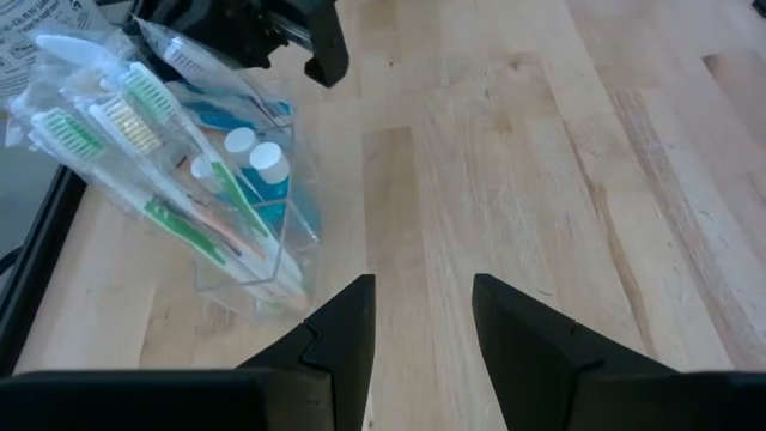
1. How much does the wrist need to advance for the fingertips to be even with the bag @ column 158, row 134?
Roughly 0.117 meters.
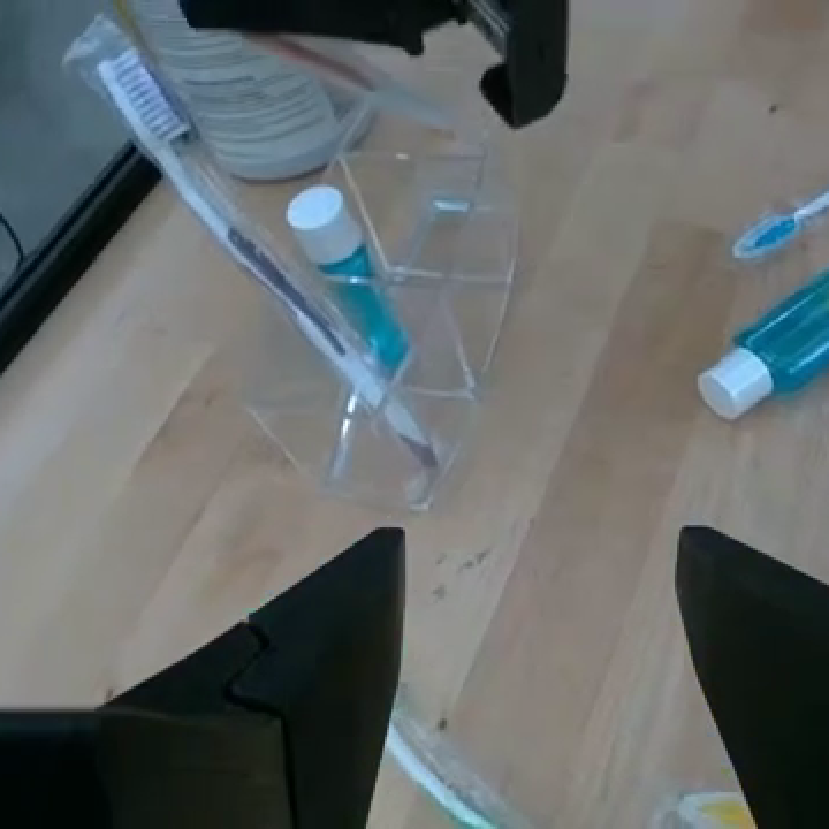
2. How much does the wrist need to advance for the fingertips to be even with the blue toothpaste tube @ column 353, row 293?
Roughly 0.208 meters.
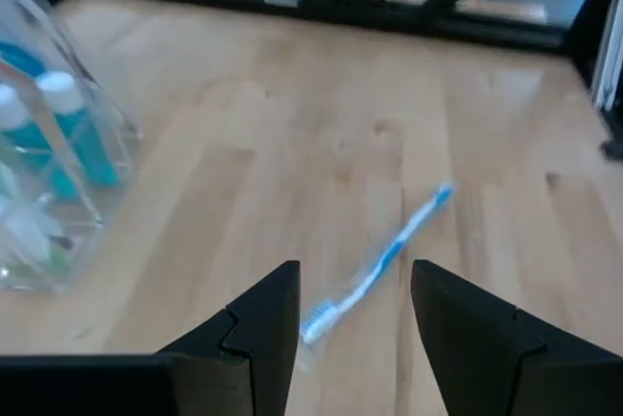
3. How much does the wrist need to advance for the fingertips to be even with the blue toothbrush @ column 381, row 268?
Roughly 0.155 meters.
